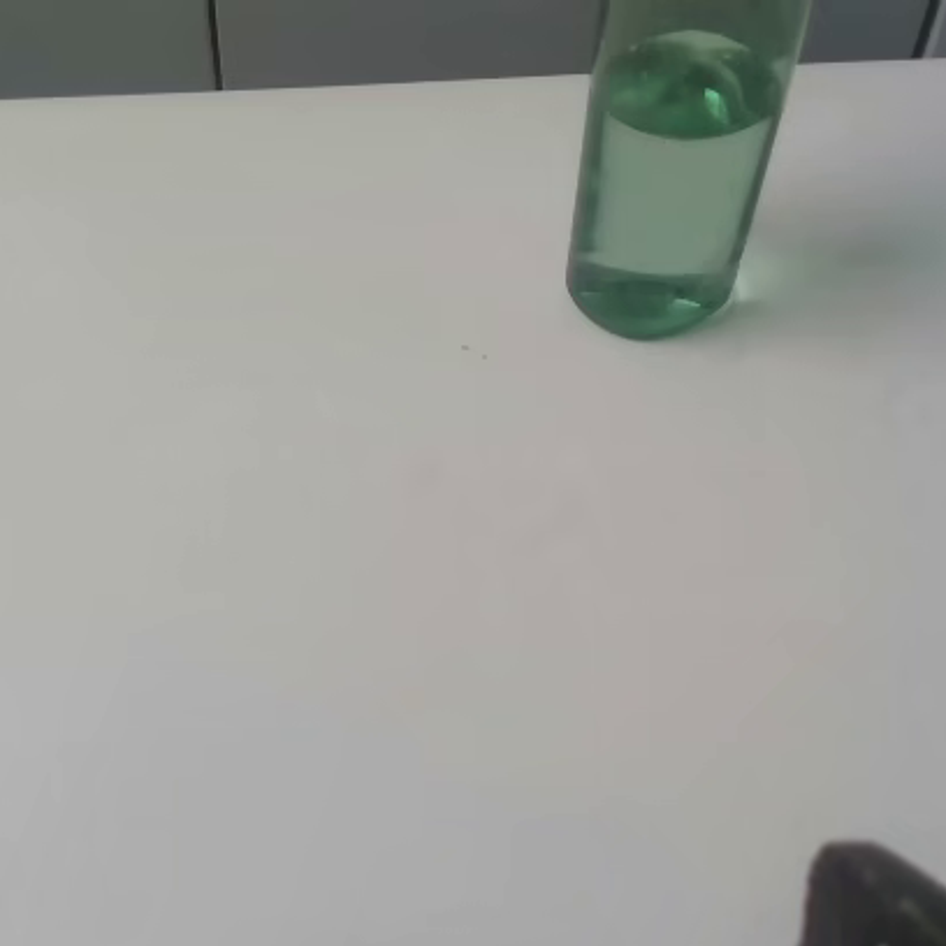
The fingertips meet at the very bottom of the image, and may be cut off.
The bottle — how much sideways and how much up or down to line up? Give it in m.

Right by 0.117 m; up by 0.044 m

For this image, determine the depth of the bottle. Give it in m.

0.418 m

